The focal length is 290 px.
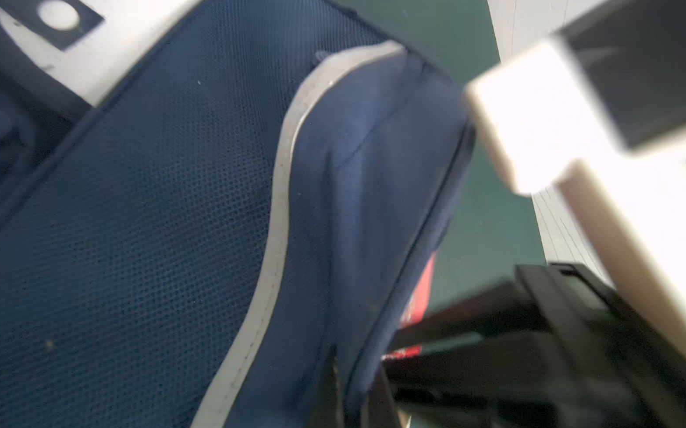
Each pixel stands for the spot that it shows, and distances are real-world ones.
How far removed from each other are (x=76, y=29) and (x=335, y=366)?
16.5 centimetres

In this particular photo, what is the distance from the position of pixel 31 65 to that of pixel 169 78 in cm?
4.9

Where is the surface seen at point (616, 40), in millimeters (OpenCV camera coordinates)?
(63, -38, 64)

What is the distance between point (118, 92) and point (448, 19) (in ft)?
1.76

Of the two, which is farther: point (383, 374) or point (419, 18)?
point (419, 18)

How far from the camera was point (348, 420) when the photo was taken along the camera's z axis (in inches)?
3.04

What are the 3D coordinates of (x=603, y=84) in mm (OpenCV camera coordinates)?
(59, -28, 64)

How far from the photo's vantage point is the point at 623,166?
0.209 feet

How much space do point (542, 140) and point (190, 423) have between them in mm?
146

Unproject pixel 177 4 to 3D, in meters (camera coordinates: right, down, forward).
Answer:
(-0.080, -0.095, 0.139)

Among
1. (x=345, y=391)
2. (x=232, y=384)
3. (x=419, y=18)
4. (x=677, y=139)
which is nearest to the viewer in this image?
(x=677, y=139)

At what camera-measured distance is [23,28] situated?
11.7cm

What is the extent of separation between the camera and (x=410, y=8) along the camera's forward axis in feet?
1.40

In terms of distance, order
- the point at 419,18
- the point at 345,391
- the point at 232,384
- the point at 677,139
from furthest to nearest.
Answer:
the point at 419,18
the point at 232,384
the point at 345,391
the point at 677,139

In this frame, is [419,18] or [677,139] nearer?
[677,139]

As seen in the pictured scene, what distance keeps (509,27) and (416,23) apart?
336 mm

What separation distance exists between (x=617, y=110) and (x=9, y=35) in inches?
8.04

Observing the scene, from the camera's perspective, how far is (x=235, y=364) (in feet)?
0.40

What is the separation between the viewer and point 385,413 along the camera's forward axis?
7.3 cm

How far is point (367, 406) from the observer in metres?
0.08

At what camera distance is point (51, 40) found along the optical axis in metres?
0.12

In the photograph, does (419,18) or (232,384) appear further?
(419,18)

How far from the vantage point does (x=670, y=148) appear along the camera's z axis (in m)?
0.06
